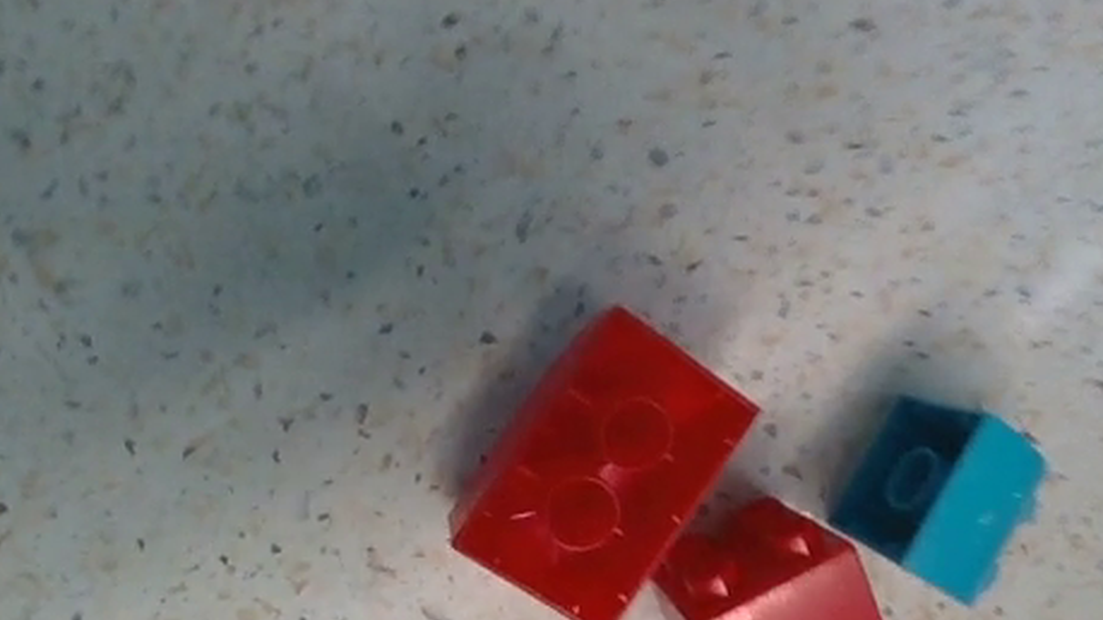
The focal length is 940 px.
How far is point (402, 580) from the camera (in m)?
0.171
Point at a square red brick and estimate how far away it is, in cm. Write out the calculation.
Pixel: (606, 469)
Edges: (518, 585), (683, 354)
Apparent size = sqrt((683 - 518)**2 + (585 - 354)**2) = 284 px
Actual size ~ 4.7 cm
Distance = focal length * actual size / apparent size = 940 * 4.7 / 284 = 15.6 cm
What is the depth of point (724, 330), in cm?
18.3
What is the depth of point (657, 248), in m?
0.178
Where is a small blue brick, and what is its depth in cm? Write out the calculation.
Pixel: (945, 496)
Edges: (899, 563), (987, 414)
Apparent size = sqrt((987 - 899)**2 + (563 - 414)**2) = 173 px
Actual size ~ 3.1 cm
Distance = focal length * actual size / apparent size = 940 * 3.1 / 173 = 16.8 cm
